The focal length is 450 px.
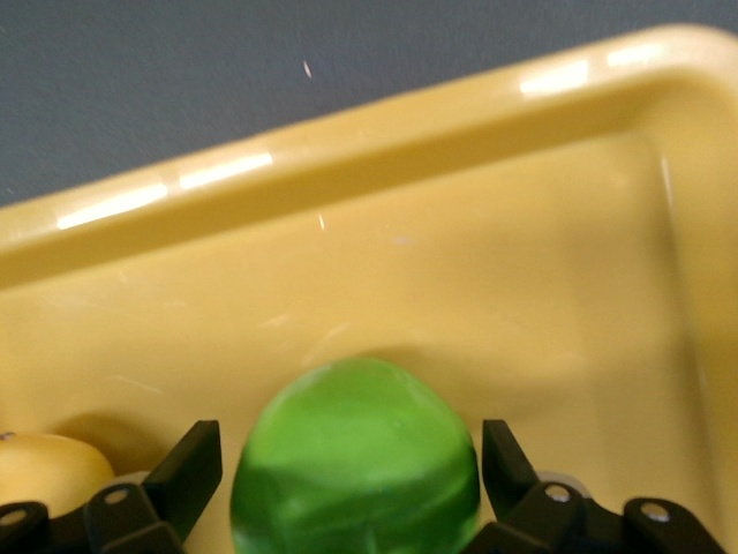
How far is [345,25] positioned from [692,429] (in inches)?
7.76

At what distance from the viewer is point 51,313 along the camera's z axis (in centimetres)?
17.7

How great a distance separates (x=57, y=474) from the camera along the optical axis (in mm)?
138

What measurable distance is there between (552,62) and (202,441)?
0.523ft

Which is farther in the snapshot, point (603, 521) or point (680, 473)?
point (680, 473)

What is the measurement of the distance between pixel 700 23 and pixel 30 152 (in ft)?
0.819

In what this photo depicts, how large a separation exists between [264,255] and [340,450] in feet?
0.265

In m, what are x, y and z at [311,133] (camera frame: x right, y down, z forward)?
(-0.019, -0.047, 0.143)

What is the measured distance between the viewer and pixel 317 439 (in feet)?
0.405

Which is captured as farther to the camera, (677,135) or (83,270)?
(83,270)

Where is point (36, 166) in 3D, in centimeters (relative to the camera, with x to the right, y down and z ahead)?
(-13.1, -4.4, 17.2)

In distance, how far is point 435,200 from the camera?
165mm

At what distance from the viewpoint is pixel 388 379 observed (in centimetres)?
13.8

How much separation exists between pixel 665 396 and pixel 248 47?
202 millimetres

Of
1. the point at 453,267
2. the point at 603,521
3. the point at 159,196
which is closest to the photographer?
the point at 603,521

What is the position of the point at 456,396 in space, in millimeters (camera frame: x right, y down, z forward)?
(32, 45, 172)

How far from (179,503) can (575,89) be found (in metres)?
0.168

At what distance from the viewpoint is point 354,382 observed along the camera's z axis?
0.442ft

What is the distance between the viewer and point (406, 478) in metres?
0.119

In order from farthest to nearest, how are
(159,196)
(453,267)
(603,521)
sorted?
(453,267) > (159,196) > (603,521)

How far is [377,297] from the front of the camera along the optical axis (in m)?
0.169

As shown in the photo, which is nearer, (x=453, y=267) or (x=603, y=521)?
(x=603, y=521)

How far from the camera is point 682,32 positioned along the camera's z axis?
130 millimetres
